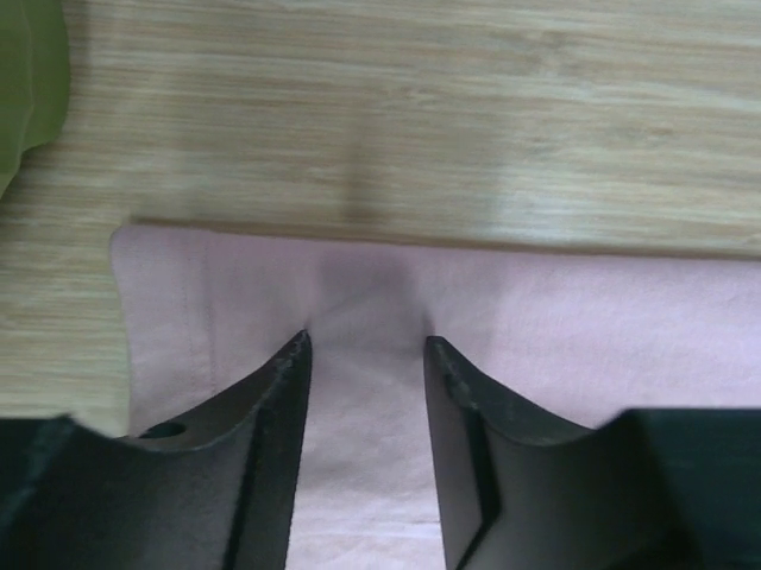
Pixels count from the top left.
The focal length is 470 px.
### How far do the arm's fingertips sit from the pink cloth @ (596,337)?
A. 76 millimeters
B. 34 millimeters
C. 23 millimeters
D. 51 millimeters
A. 76 millimeters

